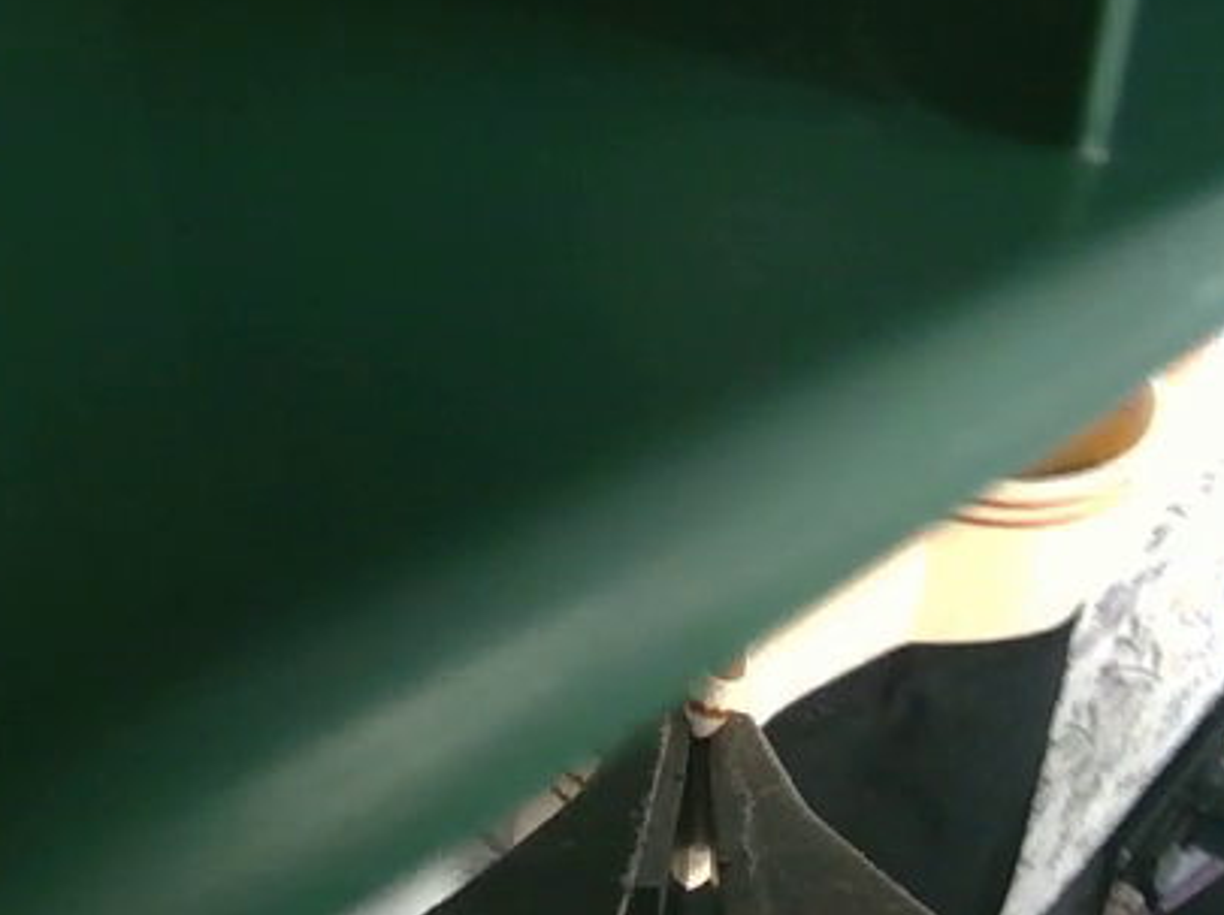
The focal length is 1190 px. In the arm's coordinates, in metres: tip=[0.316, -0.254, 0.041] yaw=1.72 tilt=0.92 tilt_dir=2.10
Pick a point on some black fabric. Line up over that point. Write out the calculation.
Black fabric: pixel (917, 753)
Where the gripper would land: (606, 685)
Offset right in the picture ≈ 0.082 m
Offset up in the picture ≈ -0.064 m
Picture right, in the arm's axes = (cos(yaw), sin(yaw)) = (cos(1.72), sin(1.72)) = (-0.149, 0.989)
Picture up, in the arm's axes = (-sin(yaw), cos(yaw)) = (-0.989, -0.149)
Move = offset right · picture right + offset up · picture up = 0.082 · (-0.149, 0.989) + (-0.064) · (-0.989, -0.149) = (0.051, 0.091) m
New position = tip + move = (0.316, -0.254) + (0.051, 0.091) = (0.367, -0.163) m
Length of the move = √(0.051² + 0.091²) = 0.104 m
Already lined up (within 0.02 m)? 0.104 ≥ 0.02, so no
